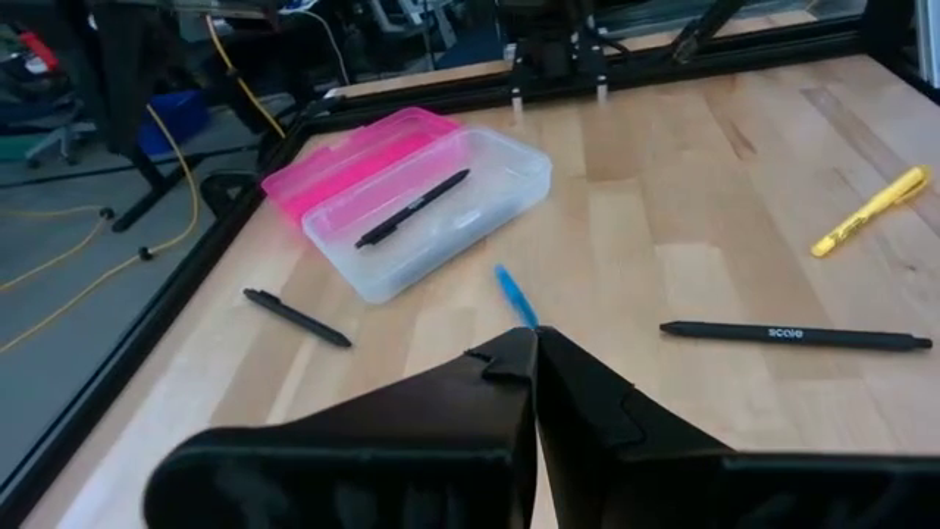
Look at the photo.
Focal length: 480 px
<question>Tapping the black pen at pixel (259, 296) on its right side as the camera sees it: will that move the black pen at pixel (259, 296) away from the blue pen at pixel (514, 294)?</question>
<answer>yes</answer>
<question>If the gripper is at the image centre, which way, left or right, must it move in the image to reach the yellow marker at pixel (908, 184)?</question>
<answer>right</answer>
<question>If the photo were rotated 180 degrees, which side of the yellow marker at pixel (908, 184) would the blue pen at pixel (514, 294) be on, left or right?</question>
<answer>right</answer>
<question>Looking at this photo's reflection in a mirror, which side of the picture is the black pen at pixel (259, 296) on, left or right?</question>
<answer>right</answer>
